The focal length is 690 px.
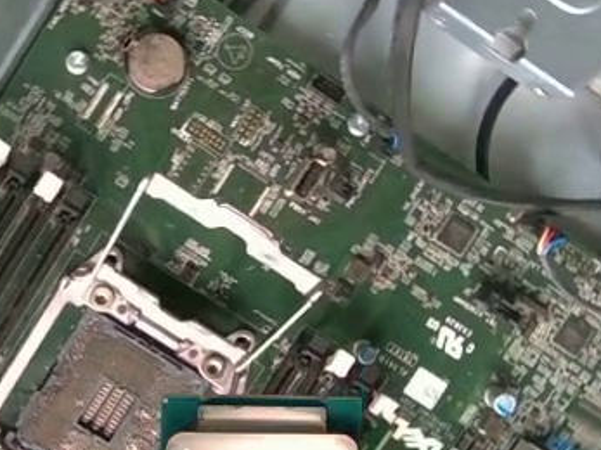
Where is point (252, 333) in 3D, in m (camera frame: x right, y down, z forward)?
(-0.018, 0.040, 0.250)

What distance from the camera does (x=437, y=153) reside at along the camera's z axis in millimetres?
255

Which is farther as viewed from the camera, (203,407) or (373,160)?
(373,160)

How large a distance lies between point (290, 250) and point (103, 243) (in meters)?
0.068

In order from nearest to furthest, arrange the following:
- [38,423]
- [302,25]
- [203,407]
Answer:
[203,407] < [38,423] < [302,25]

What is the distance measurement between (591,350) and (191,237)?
0.512 ft

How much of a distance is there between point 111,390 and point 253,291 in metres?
0.062

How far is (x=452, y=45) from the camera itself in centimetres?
26.7

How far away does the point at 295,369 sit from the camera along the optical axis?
24.8cm

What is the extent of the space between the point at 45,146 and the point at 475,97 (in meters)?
0.161

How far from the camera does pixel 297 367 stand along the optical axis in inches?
9.78

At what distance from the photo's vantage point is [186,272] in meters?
0.245

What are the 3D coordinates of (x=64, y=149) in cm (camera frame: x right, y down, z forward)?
(-8.4, -2.7, 23.6)

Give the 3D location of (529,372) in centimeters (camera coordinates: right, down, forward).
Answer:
(8.5, 5.6, 26.6)

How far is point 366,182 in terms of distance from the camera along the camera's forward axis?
253mm

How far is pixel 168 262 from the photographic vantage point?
244mm

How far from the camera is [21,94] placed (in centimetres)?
23.3

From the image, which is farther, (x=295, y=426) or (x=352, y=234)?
(x=352, y=234)

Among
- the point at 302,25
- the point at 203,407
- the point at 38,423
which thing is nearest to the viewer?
the point at 203,407

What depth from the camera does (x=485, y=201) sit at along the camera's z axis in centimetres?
25.2

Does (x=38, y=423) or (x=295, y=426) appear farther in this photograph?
(x=38, y=423)

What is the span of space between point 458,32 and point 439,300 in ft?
0.374

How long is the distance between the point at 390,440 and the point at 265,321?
0.216 ft
